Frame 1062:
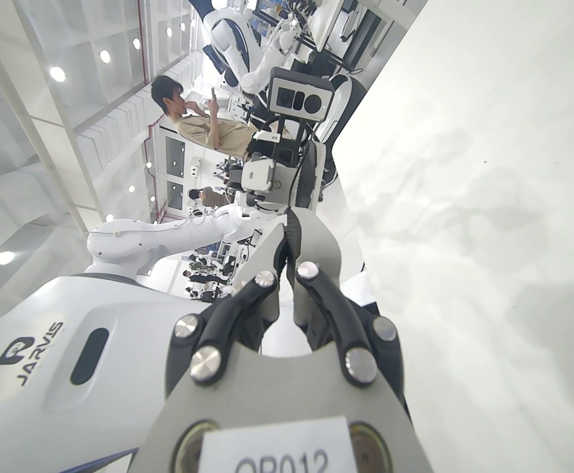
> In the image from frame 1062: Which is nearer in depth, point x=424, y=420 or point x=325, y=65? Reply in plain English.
Should be point x=424, y=420.
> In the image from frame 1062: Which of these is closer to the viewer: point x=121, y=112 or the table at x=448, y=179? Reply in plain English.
Closer: the table at x=448, y=179
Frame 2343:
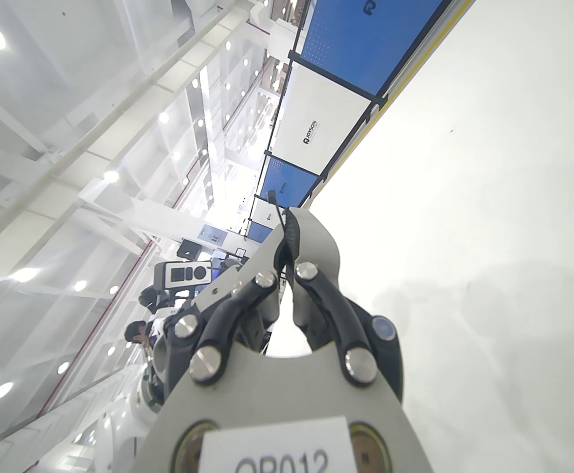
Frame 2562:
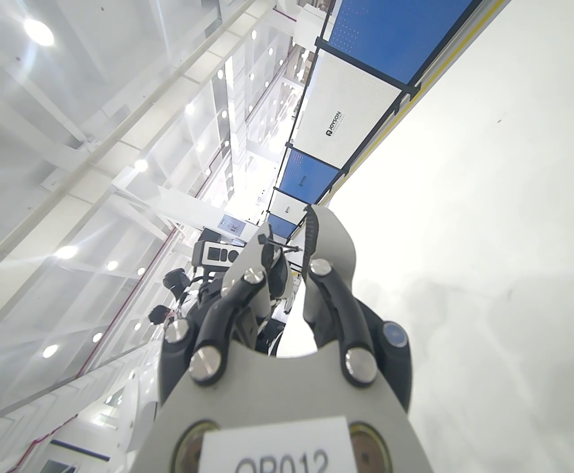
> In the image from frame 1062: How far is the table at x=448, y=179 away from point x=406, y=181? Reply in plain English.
Somewhere around 0.060 metres.
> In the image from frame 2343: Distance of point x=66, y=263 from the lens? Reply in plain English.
Maybe 4.602 metres.
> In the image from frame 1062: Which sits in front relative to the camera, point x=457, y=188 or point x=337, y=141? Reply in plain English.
Point x=457, y=188 is closest.
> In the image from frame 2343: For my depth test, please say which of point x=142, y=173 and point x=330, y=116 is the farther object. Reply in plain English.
Point x=142, y=173 is farther.
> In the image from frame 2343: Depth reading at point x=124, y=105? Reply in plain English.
4.597 metres, roughly.
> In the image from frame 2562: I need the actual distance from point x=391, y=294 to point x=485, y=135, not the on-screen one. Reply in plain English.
About 0.201 metres apart.
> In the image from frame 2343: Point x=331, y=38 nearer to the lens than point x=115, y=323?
yep
